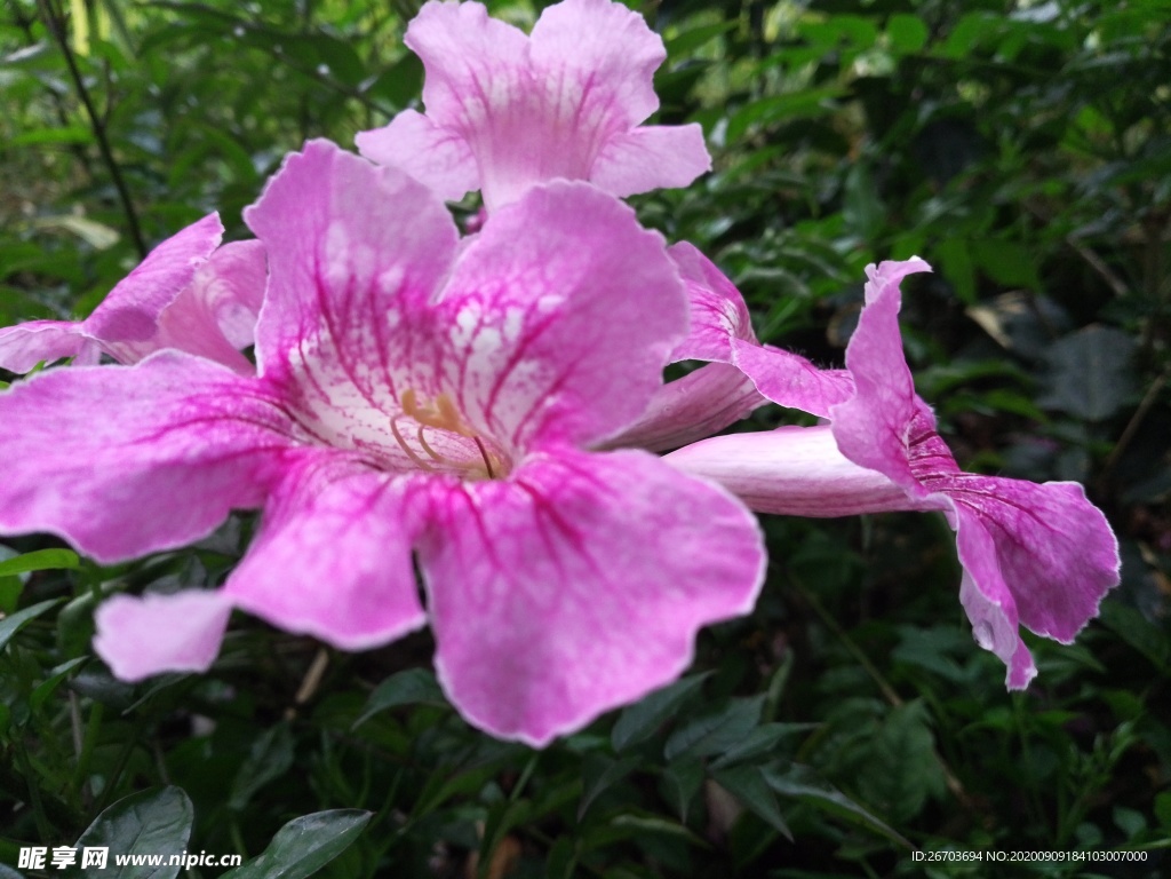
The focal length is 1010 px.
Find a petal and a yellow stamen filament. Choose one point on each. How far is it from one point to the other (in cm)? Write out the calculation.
Petal: pixel (580, 587), depth ~ 8.1 cm
Yellow stamen filament: pixel (437, 422), depth ~ 10.7 cm
Difference in the image plane ~ 2.0 cm
Depth difference = 10.7 - 8.1 = 2.6 cm
Total distance = sqrt(difference in the image plane**2 + depth difference**2) = sqrt(2.0**2 + 2.6**2) = 3.3 cm
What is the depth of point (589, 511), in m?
0.084
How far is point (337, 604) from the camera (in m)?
0.078
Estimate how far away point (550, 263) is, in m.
0.094
